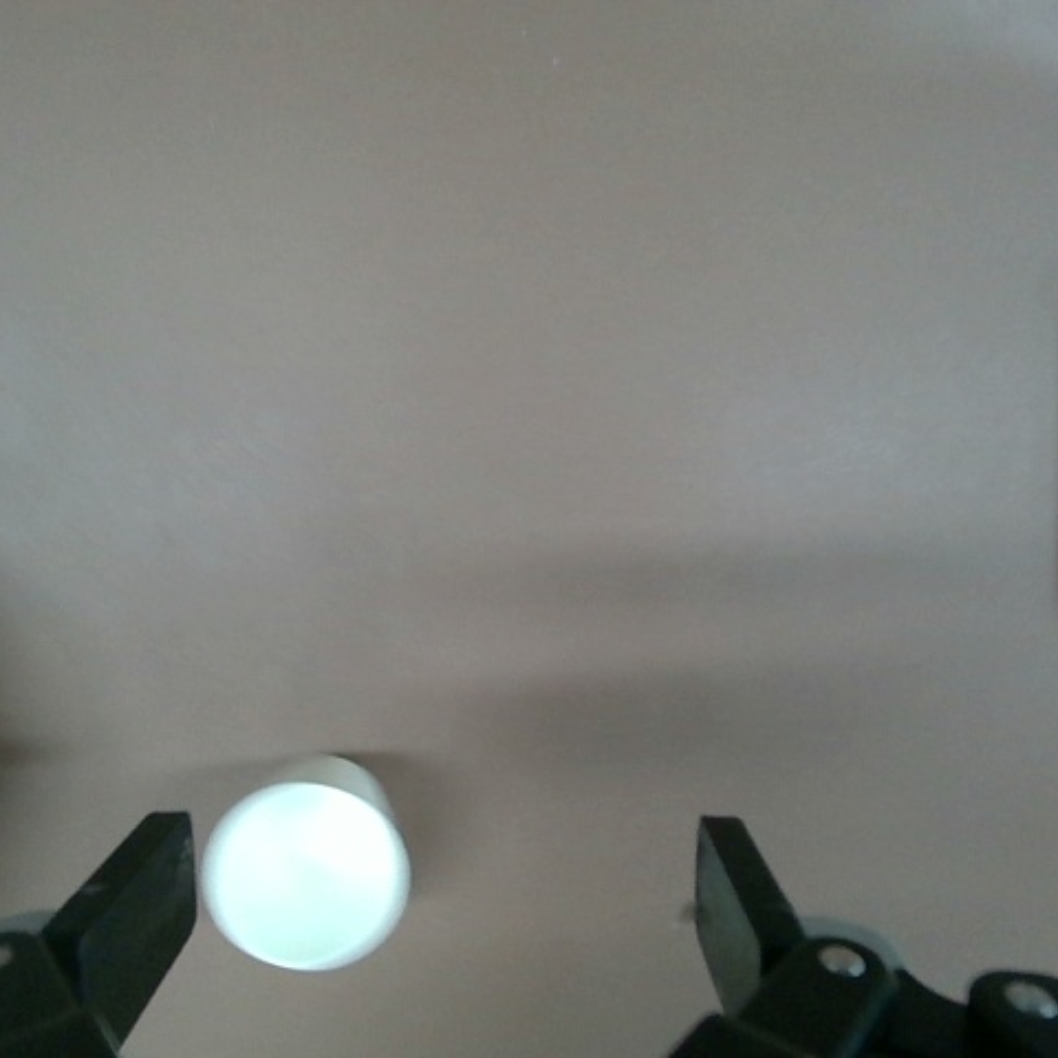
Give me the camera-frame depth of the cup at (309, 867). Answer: 35 centimetres
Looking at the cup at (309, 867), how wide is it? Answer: 8 centimetres
